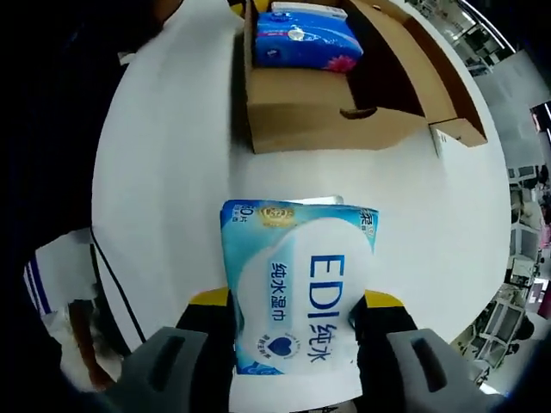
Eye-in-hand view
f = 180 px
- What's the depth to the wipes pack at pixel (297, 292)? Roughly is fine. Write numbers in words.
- eight centimetres
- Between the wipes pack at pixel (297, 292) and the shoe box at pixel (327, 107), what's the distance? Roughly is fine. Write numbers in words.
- eleven centimetres
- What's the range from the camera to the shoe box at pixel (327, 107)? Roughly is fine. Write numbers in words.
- ten centimetres
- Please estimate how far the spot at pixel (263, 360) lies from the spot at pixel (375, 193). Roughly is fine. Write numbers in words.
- twenty centimetres
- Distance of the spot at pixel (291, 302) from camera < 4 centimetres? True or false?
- false
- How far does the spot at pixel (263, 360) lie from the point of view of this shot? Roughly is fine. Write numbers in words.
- eight centimetres
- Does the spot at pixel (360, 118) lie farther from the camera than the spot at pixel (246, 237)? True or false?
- true
